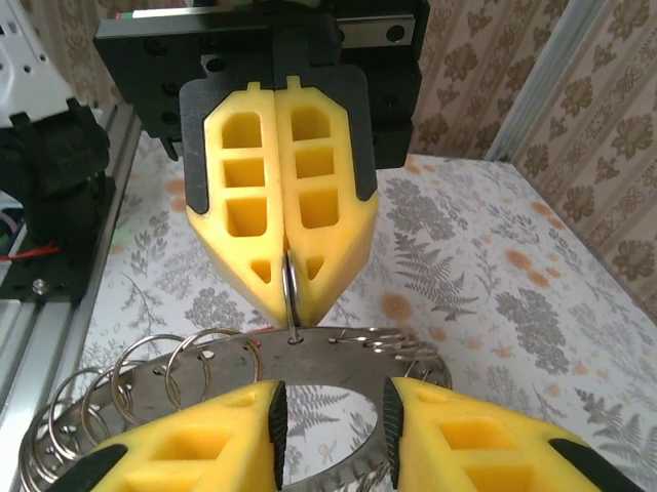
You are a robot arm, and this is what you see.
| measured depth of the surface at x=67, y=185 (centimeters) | 36.9 |
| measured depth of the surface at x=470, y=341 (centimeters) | 46.0 |
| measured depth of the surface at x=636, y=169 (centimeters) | 62.3 |
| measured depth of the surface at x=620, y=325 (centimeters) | 53.5 |
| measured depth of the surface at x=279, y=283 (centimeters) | 10.2 |
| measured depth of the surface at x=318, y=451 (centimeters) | 33.7 |
